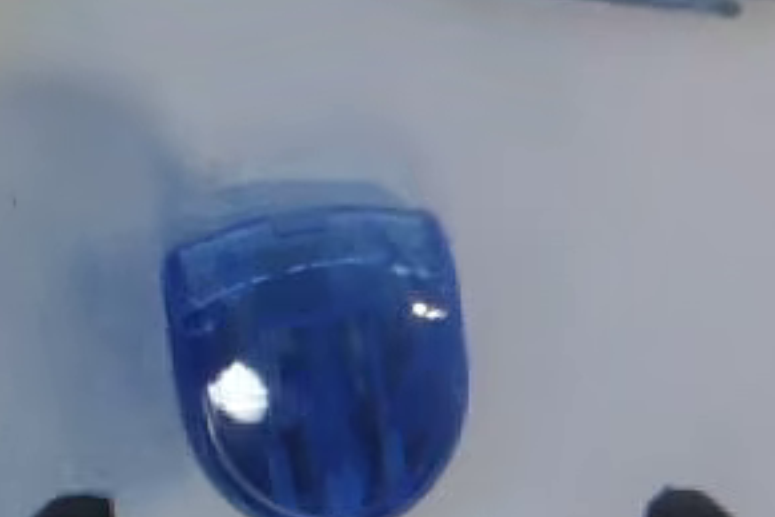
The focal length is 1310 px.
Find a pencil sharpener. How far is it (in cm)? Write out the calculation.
Pixel: (315, 353)
Edge pixels: (173, 375), (464, 339)
Span in the image = sqrt((464 - 173)^2 + (375 - 339)^2) = 293 px
True span: about 3.6 cm
Depth = focal length * true span / span in the image = 1310 * 3.6 / 293 = 16.1 cm
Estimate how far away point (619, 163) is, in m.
0.175
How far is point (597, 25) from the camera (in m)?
0.170
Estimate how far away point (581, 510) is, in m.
0.188
